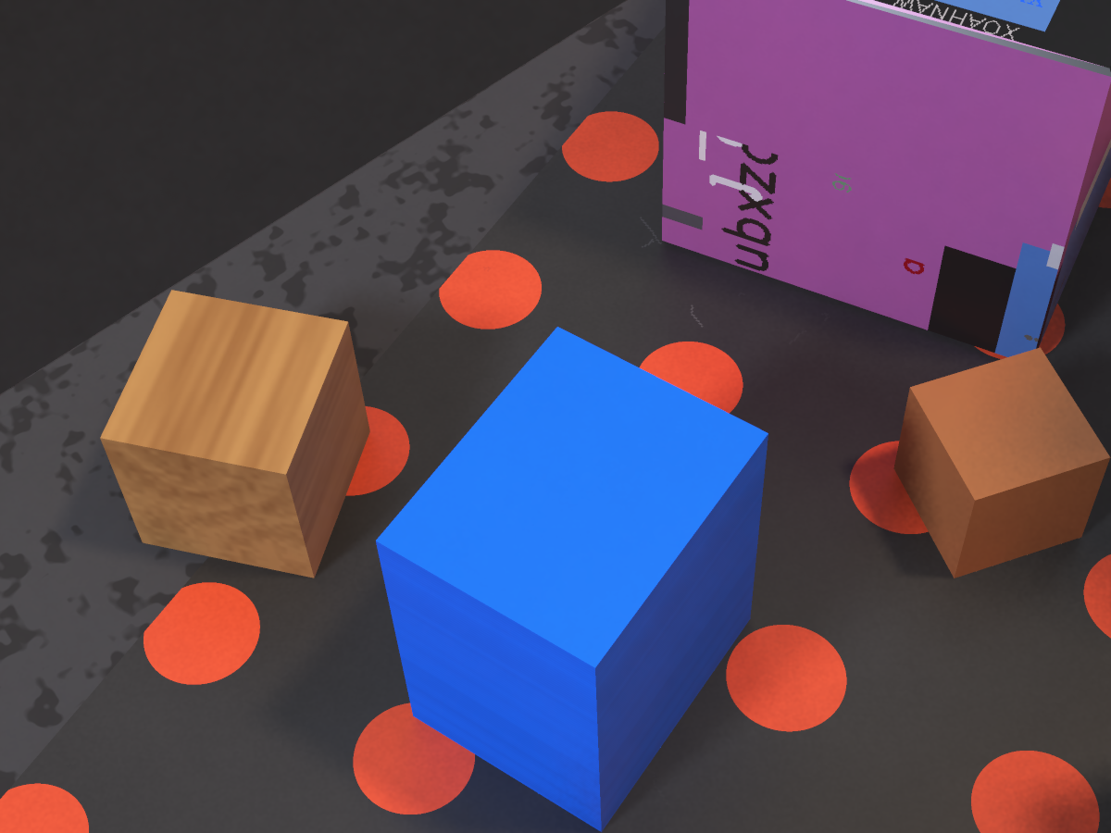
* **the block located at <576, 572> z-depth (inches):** 9.8
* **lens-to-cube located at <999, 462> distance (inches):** 11.5
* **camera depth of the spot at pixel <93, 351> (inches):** 13.5
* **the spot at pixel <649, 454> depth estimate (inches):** 10.3
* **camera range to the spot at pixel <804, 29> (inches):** 11.6
